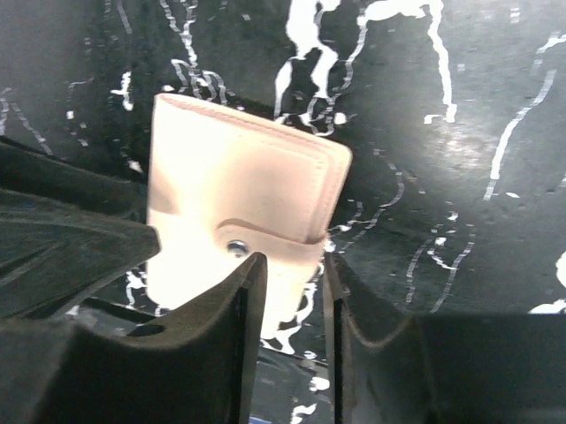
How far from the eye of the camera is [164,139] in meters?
0.158

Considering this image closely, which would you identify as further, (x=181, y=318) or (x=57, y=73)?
(x=57, y=73)

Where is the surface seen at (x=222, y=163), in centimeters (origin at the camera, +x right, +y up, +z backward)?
(-2.4, 1.9, -15.6)

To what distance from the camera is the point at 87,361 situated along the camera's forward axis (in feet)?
0.139

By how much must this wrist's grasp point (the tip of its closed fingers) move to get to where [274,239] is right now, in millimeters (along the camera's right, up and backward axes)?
(-7, 7, -15)

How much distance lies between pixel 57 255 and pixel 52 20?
0.097 metres

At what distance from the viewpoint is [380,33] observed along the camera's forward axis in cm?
13.6

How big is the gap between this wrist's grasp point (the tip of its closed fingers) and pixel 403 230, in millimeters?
58

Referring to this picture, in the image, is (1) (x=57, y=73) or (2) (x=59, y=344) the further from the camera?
(1) (x=57, y=73)

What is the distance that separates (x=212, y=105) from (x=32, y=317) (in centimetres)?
9.8

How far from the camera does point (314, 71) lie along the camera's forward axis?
0.484 feet

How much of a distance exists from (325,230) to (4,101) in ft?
0.513

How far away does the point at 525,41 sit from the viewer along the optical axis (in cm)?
12.7

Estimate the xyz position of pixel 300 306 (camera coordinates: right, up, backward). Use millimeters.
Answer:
(10, -52, -209)

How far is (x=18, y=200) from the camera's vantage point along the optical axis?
0.114 metres

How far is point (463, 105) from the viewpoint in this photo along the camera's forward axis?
0.141 meters

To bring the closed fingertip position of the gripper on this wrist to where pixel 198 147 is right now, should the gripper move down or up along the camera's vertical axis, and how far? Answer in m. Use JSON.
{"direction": "up", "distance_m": 0.045}

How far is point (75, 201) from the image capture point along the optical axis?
0.513 feet

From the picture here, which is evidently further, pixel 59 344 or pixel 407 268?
pixel 407 268

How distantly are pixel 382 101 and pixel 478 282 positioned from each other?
0.101m

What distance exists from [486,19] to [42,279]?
17.3 cm

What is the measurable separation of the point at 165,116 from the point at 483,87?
12.1cm

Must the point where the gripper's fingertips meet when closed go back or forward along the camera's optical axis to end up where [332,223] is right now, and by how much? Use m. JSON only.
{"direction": "forward", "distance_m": 0.030}

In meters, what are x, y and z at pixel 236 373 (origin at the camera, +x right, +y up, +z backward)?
(-0.012, -0.044, -0.104)

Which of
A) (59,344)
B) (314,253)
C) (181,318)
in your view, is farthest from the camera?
(314,253)

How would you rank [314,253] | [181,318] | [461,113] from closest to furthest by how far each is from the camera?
[181,318] → [461,113] → [314,253]

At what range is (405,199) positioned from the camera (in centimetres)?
16.5
